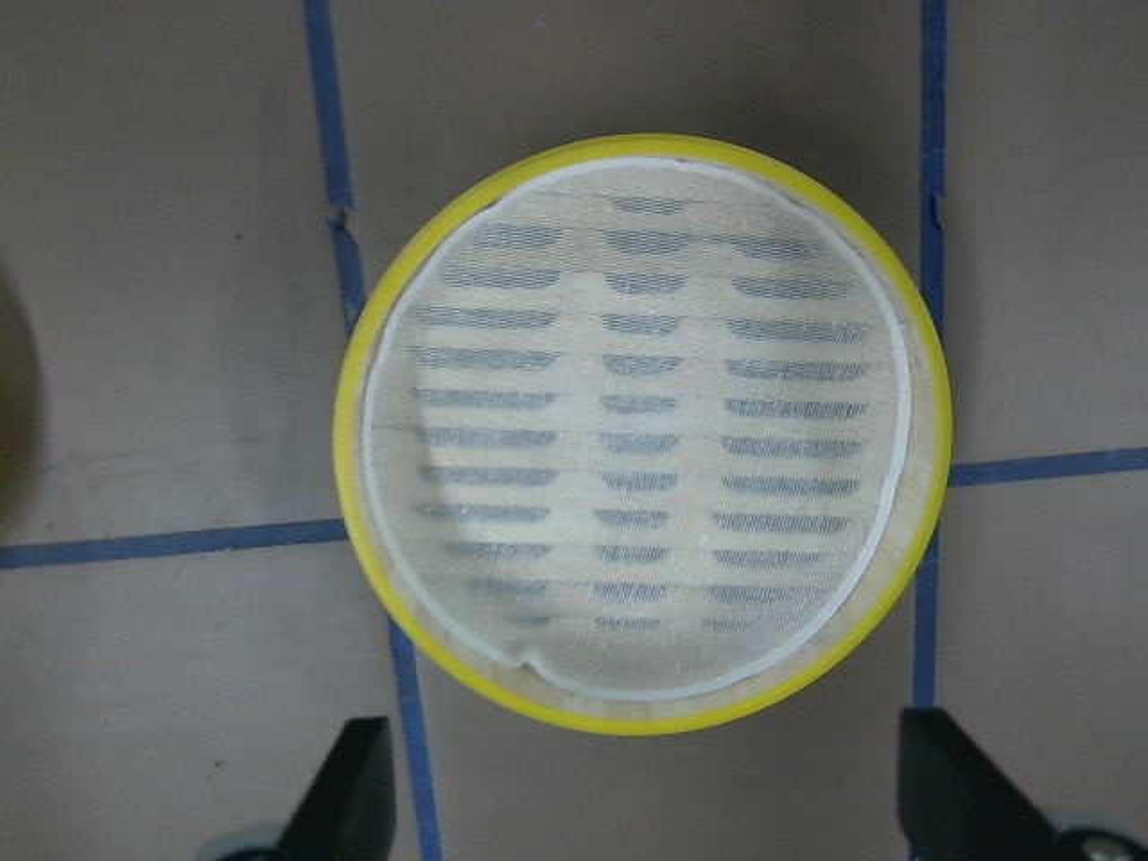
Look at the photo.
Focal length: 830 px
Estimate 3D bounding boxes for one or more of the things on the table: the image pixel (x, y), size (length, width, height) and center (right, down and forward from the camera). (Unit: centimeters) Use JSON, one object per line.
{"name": "round yellow-rimmed plate", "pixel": [635, 433], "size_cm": [21.5, 21.4, 5.8], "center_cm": [2.5, 0.3, 32.7]}

